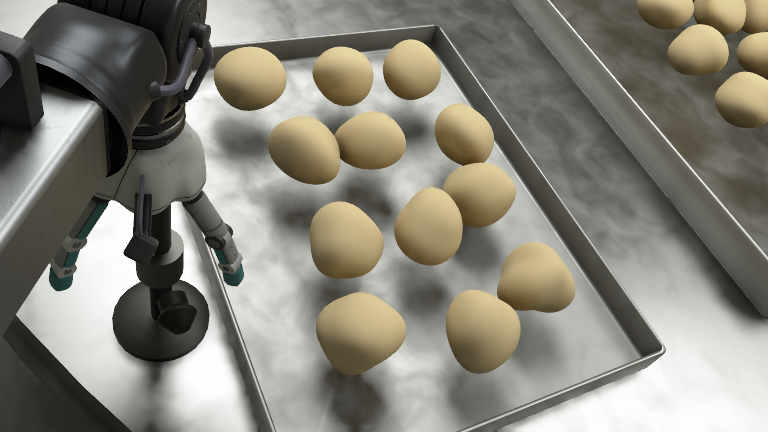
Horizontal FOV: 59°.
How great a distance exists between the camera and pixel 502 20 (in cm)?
124.7

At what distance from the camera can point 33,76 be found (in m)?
0.301

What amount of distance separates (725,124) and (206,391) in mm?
992

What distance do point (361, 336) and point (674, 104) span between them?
82.4cm

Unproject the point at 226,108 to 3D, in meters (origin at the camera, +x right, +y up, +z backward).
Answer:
(-0.219, 0.149, -0.946)

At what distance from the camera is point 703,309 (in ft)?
3.061

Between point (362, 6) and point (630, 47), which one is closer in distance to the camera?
point (362, 6)

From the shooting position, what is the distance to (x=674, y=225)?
102.2cm

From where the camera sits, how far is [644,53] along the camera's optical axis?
4.202 feet

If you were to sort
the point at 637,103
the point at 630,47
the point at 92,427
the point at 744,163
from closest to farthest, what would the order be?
the point at 92,427
the point at 637,103
the point at 744,163
the point at 630,47

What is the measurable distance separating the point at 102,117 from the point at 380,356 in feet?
1.298

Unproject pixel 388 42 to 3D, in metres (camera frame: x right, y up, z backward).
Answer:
(0.007, 0.279, -1.096)

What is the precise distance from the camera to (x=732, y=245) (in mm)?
966

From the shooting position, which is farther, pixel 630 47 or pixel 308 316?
pixel 630 47

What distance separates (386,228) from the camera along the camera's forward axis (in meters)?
0.883

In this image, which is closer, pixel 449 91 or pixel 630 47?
pixel 449 91

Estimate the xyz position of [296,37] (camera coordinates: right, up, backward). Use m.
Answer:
(-0.130, 0.265, -1.011)

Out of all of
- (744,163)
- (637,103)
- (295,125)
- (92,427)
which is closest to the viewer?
(92,427)

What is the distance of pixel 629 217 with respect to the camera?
3.311 ft

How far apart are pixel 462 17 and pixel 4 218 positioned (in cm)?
104.5

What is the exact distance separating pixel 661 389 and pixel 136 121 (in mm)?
713

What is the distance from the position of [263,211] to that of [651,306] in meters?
0.530

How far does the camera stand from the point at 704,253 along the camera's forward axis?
3.281ft
